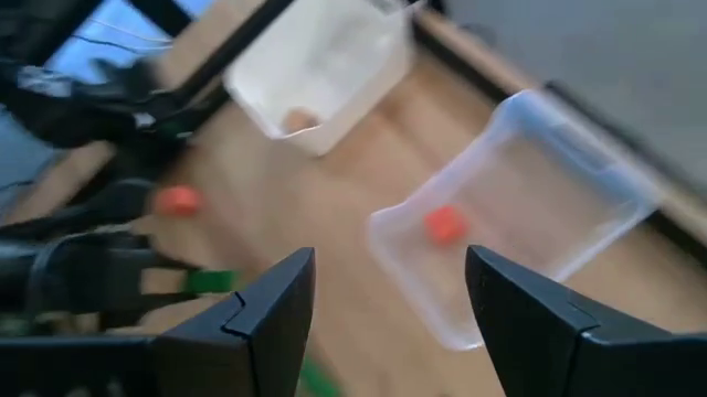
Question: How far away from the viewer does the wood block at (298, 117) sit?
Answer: Approximately 44 cm.

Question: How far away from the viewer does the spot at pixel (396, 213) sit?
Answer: Approximately 40 cm.

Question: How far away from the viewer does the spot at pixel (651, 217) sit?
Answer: Approximately 32 cm.

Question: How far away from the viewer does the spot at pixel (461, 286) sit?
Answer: Approximately 36 cm.

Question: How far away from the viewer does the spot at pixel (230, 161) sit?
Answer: Approximately 50 cm.

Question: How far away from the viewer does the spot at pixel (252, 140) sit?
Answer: Approximately 50 cm.

